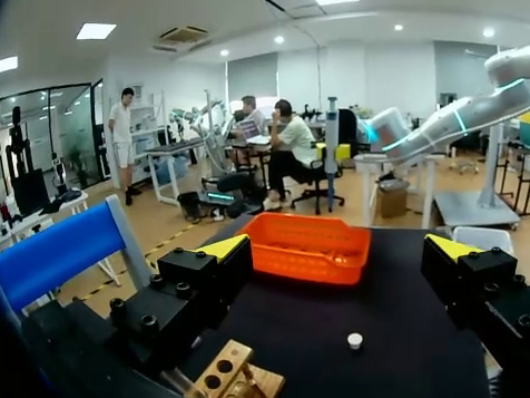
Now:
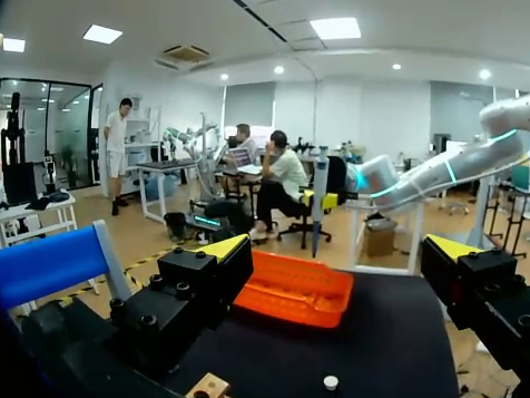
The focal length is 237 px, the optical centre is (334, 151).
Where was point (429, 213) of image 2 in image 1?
[440, 172]
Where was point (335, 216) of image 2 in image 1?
[347, 180]
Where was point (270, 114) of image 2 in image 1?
[274, 84]
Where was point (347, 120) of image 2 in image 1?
[353, 84]
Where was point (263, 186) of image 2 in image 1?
[273, 156]
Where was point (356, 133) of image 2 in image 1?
[362, 95]
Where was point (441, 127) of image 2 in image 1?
[447, 87]
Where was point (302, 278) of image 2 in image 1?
[319, 236]
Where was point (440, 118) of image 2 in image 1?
[445, 78]
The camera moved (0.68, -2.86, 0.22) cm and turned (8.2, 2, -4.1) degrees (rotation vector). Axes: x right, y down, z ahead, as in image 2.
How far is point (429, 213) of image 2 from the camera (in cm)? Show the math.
Same point in image 1: (440, 172)
Lens distortion: too large to triangulate
Estimated depth: about 352.0 cm
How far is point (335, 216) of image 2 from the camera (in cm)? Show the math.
Same point in image 1: (347, 180)
Lens distortion: small
Corrected for the turn = (347, 180) rotated by (-8.2, -2, 4.1) degrees = (336, 216)
Shift in x = 336 - 335 = 1 px, too small to triangulate
Estimated depth: about 337.4 cm
